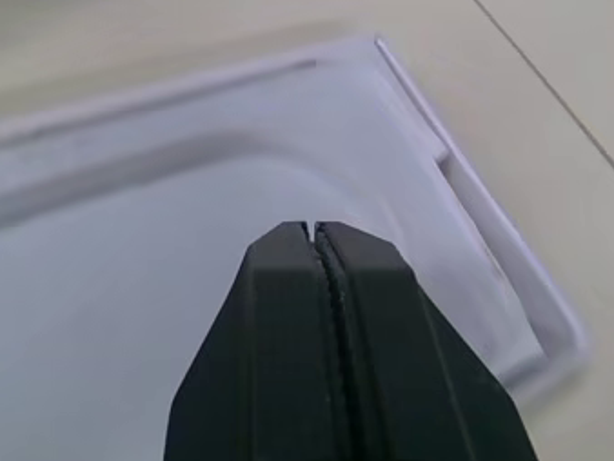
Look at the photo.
From the viewpoint of this shot, is pixel x=476, y=171 under 400 mm away? Write 1 for yes and 0 for no.
1
How far do you reckon pixel x=476, y=171 is from pixel x=364, y=178?
43 mm
I need to know which of pixel x=331, y=236 and pixel x=554, y=398 is farther from the camera.
pixel x=554, y=398
What's the camera's distance to pixel x=460, y=436?
63 mm
